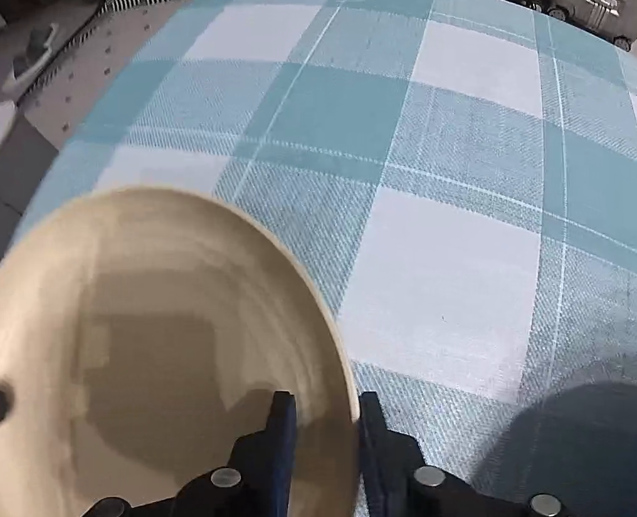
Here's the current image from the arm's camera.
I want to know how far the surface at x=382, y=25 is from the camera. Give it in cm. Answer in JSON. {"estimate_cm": 21.9}
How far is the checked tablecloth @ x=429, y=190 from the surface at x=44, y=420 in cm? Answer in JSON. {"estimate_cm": 20.8}
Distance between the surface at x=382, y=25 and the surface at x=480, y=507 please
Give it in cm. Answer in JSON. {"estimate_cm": 25.9}
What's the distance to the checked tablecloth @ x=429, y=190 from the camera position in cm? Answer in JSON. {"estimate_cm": 16.6}
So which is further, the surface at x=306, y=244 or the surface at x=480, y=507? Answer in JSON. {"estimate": "surface at x=306, y=244"}
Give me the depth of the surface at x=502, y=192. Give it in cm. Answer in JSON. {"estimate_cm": 16.2}
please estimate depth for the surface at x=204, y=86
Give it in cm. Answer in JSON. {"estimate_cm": 20.9}
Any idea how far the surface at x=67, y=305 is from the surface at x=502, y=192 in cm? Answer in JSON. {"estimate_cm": 20.8}
